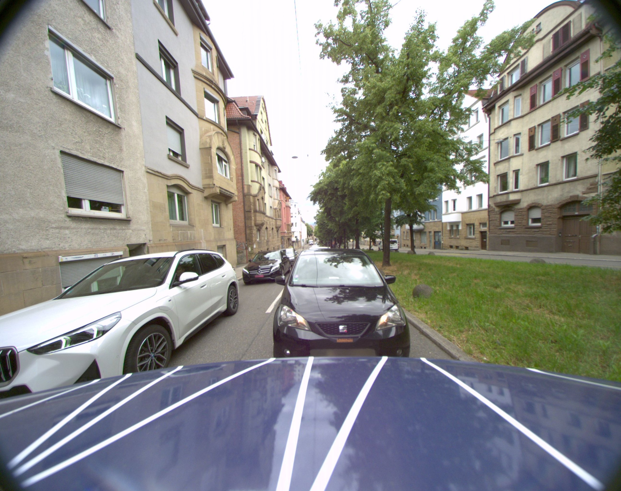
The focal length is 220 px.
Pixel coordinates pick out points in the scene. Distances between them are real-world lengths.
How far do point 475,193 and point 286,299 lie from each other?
29.9 m

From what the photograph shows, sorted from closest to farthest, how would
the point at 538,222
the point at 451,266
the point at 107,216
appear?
the point at 107,216
the point at 451,266
the point at 538,222

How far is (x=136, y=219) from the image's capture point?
8100mm

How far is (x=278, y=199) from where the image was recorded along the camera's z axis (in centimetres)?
3608

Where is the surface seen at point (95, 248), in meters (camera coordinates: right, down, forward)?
(-6.46, 0.00, 6.53)

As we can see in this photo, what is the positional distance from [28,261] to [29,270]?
0.68ft

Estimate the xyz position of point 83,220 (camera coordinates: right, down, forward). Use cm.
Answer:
(-664, -80, 634)

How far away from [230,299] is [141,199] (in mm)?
6384

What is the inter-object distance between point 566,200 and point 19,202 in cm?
2760

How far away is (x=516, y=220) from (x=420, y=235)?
741 inches

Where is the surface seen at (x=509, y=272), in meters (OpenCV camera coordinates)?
(6.92, 0.86, 7.64)

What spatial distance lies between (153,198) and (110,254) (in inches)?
121

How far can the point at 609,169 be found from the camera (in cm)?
514

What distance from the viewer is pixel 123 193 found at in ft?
24.9

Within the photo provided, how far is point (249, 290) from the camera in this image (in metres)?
8.93

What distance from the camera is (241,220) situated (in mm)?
22404

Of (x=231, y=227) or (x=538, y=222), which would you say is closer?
(x=231, y=227)

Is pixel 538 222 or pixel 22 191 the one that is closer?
pixel 22 191

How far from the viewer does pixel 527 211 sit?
19.0 meters

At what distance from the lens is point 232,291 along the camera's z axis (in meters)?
5.41

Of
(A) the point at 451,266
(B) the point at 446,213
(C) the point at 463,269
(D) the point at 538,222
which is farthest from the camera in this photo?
(B) the point at 446,213

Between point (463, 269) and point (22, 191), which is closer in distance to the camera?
point (22, 191)

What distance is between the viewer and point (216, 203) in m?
15.2
